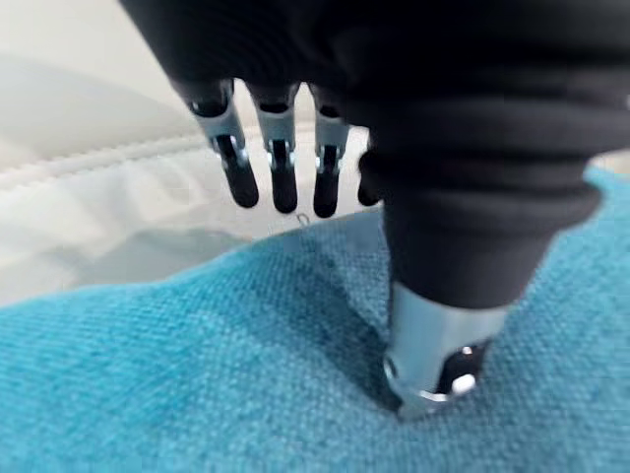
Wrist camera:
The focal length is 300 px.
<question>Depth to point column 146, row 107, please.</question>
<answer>~11.3 centimeters</answer>
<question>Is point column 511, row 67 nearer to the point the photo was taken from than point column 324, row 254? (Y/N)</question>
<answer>Y</answer>
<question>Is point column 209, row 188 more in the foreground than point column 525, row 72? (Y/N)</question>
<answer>N</answer>
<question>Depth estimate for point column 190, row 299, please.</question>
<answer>~9.8 centimeters</answer>
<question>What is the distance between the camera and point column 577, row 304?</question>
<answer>~10.2 centimeters</answer>
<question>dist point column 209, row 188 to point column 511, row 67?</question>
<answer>~10.6 centimeters</answer>
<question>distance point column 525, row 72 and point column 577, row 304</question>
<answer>~9.6 centimeters</answer>
